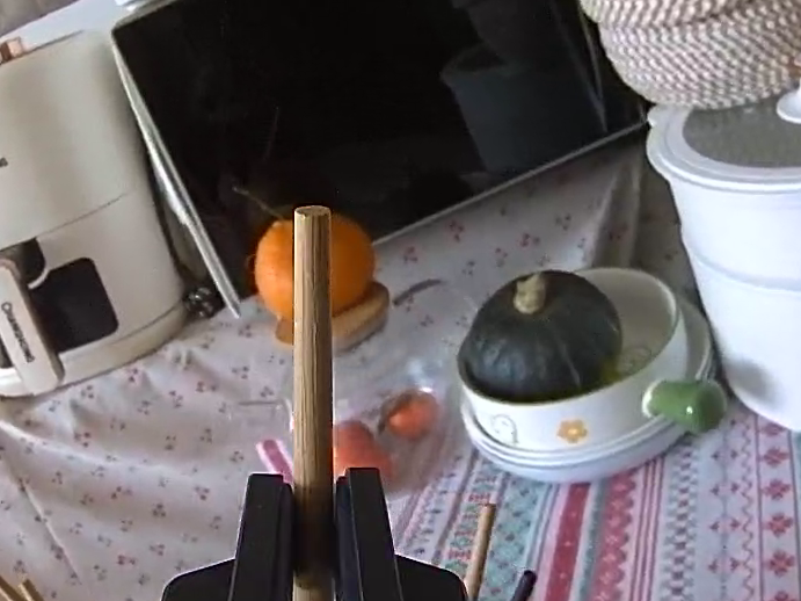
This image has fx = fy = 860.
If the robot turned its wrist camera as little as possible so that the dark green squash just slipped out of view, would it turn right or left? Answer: left
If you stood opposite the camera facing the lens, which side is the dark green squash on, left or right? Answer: left
